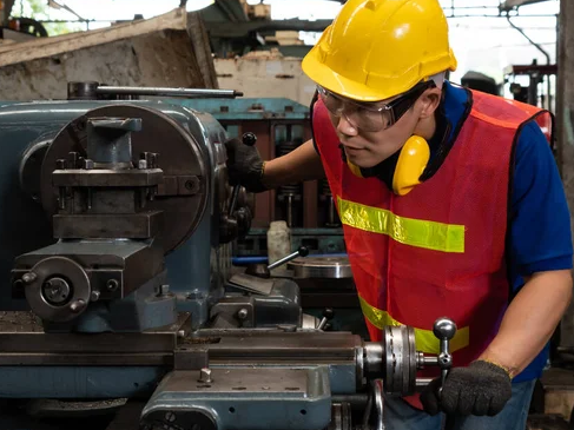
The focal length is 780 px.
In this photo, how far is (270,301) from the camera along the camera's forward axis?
160 cm

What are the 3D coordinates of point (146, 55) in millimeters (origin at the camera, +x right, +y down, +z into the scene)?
(-592, -671, 3264)

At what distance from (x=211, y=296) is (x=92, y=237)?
402 millimetres

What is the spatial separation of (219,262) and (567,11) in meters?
1.83

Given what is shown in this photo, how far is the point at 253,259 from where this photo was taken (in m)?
2.72

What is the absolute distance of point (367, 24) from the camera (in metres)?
1.29

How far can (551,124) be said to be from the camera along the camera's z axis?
1504 mm

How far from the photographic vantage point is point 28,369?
1.13m

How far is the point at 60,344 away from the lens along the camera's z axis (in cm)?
112

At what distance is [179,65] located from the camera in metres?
3.30

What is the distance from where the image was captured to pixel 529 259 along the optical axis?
51.6 inches

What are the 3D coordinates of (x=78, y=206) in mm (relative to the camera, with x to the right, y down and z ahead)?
(-302, -12, 1117)

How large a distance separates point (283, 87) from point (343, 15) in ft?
9.18

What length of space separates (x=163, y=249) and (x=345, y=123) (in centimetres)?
37

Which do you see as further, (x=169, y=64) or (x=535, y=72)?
(x=535, y=72)

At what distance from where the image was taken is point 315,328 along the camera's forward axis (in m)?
1.78

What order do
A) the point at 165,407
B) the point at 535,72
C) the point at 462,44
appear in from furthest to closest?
1. the point at 462,44
2. the point at 535,72
3. the point at 165,407

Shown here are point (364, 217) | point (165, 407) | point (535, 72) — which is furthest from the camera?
point (535, 72)

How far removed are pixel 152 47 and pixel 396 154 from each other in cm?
211

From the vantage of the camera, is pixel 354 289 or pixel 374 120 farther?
pixel 354 289

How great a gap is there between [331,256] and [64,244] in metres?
1.71

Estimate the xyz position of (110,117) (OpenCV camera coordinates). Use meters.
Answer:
(-0.28, -0.15, 1.21)
